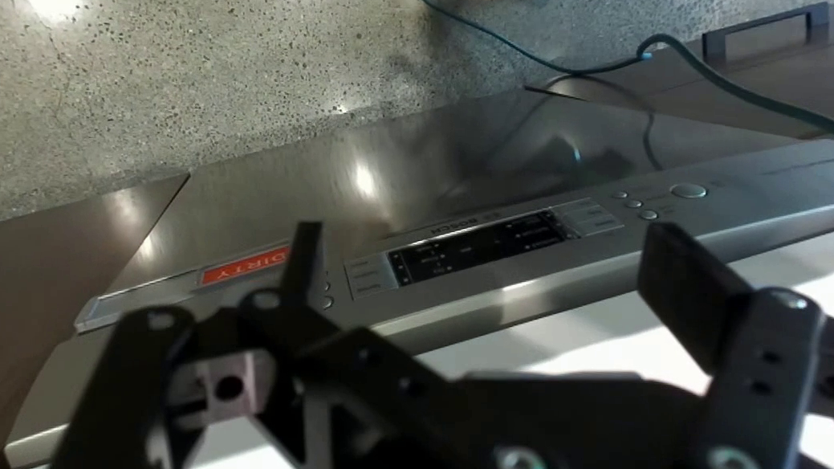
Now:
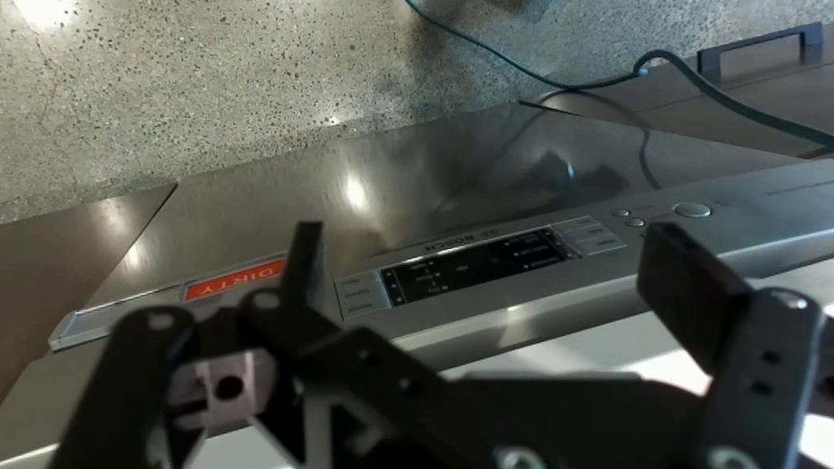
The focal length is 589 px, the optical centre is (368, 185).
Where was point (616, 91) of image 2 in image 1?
[620, 76]
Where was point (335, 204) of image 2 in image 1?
[344, 191]
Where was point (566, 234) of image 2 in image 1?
[566, 216]
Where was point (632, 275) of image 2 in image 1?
[628, 256]
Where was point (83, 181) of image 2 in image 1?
[98, 172]
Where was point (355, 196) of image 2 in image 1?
[363, 183]
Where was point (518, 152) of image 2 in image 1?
[525, 137]
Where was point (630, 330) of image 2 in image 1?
[626, 305]
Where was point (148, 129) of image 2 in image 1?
[160, 121]
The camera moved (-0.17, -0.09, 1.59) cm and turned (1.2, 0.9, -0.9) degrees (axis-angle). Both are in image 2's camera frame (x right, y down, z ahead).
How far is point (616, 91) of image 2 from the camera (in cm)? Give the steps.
Match in image 1: (620, 76)
Lens distortion: small
Without the rotation = (620, 76) rotated by (-1.2, -0.9, 0.9) degrees = (610, 93)
Shift in x = 610 - 616 = -6 px, too small to triangulate
Depth: about 95.8 cm
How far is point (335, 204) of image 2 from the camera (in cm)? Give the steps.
Match in image 1: (344, 191)
Lens distortion: small
Without the rotation = (344, 191) rotated by (-1.2, -0.9, 0.9) degrees = (335, 203)
Shift in y = 203 - 204 = -1 px, too small to triangulate
Depth: about 61.4 cm
